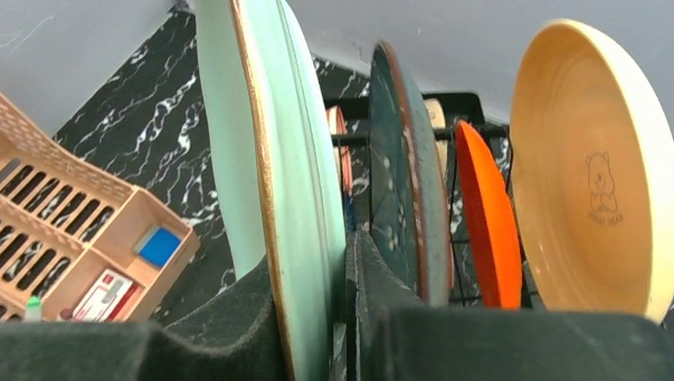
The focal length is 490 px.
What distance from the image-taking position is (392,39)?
27.89 inches

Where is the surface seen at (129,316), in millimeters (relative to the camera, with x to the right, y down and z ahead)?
(-225, 137, 531)

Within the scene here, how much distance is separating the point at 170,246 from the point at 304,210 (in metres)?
0.53

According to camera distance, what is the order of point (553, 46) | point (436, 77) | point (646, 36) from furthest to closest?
1. point (436, 77)
2. point (646, 36)
3. point (553, 46)

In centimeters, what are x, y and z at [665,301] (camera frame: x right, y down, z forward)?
(14.5, 4.9, 20.9)

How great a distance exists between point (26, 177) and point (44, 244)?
0.372 feet

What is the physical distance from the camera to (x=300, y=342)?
9.3 cm

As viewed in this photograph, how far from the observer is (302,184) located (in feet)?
0.33

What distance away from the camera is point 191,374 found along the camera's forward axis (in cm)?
4.4

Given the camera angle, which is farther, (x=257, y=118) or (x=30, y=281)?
(x=30, y=281)

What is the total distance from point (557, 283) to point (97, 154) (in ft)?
2.03

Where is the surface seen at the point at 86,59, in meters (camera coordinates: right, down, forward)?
(-0.387, -0.203, 0.754)

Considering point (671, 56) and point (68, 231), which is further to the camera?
point (68, 231)

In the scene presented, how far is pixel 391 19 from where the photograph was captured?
0.68 meters

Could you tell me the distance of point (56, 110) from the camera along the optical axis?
2.408ft

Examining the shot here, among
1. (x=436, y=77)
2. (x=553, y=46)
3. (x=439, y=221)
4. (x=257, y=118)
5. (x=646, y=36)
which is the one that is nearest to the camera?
(x=257, y=118)

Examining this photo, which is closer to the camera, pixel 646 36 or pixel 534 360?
pixel 534 360

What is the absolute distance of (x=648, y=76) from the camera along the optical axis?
22.30 inches

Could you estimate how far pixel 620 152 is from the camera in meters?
0.26

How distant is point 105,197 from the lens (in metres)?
0.64

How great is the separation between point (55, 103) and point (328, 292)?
2.508ft

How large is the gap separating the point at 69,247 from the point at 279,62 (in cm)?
59.2

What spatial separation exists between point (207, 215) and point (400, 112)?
18.85 inches
